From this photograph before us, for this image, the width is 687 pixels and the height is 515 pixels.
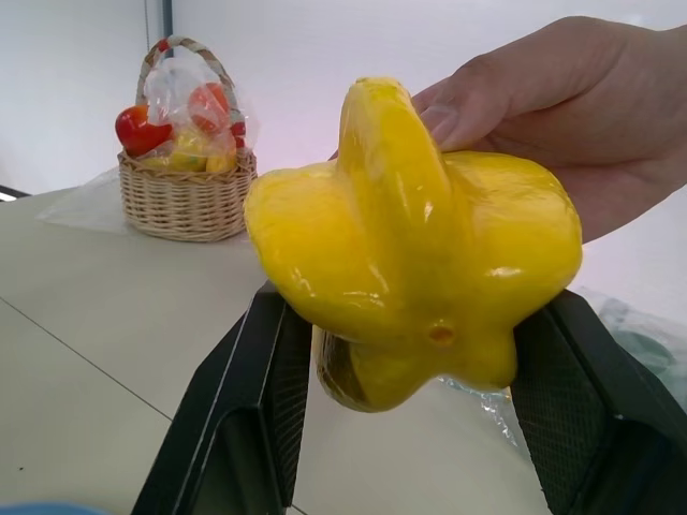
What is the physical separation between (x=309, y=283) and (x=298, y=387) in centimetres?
2.5

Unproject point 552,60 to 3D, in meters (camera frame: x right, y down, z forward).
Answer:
(0.063, -0.058, 0.124)

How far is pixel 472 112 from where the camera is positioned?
122 millimetres

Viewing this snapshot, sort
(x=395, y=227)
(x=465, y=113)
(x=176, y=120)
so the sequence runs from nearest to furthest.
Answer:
1. (x=395, y=227)
2. (x=465, y=113)
3. (x=176, y=120)

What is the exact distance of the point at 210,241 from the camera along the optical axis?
0.628 metres

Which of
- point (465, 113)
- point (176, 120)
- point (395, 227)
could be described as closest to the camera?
point (395, 227)

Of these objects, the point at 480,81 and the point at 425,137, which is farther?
the point at 480,81

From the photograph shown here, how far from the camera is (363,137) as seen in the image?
7.0 cm

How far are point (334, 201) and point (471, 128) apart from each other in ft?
0.220

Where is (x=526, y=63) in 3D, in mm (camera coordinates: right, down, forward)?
(56, -57, 124)

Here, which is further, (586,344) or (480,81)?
(480,81)

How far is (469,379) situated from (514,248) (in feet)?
0.083

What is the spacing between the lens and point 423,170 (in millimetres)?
62

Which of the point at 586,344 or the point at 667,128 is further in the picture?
the point at 667,128

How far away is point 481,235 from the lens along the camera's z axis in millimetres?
67

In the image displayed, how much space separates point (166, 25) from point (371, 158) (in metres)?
0.994

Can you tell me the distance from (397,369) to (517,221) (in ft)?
0.104

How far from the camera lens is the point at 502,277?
6.4cm

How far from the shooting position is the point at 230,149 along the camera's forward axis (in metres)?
0.613

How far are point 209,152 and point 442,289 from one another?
1.930 ft

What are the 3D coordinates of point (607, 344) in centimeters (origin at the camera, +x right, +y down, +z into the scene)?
(4.2, 1.4, 6.5)

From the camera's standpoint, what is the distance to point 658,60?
0.429ft

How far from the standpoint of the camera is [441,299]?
63 millimetres
